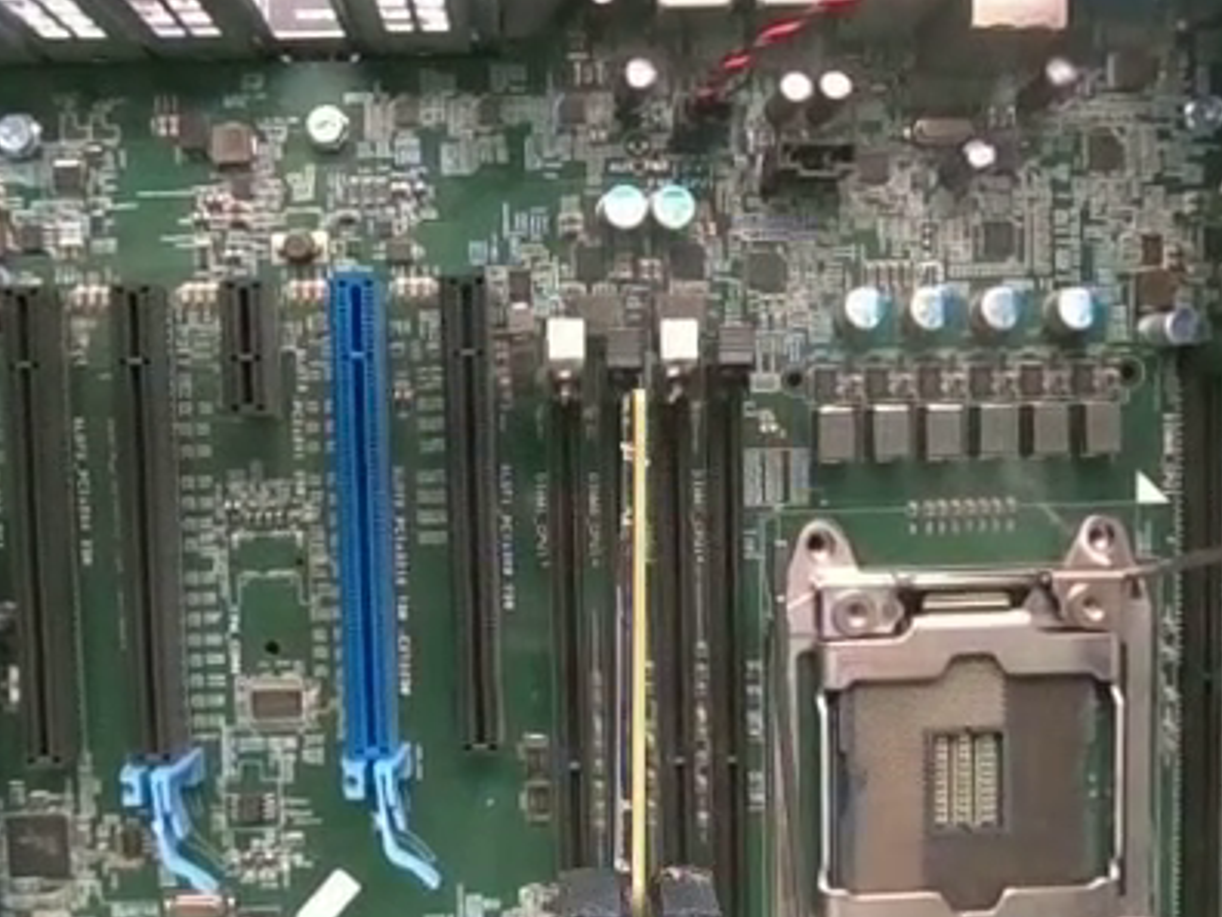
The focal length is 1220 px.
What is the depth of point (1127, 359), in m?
0.24
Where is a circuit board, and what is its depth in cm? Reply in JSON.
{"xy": [195, 233], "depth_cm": 23.2}
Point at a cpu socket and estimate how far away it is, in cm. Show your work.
Location: (973, 779)
Endpoints: (772, 774), (1154, 766)
Apparent span = √((1154 − 772)² + (774 − 766)²) = 382 px
Physical span ≈ 7.8 cm
Depth = focal length × physical span ÷ apparent span = 1220 × 7.8 ÷ 382 = 24.9 cm
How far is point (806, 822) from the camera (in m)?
0.24
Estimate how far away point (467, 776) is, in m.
0.24
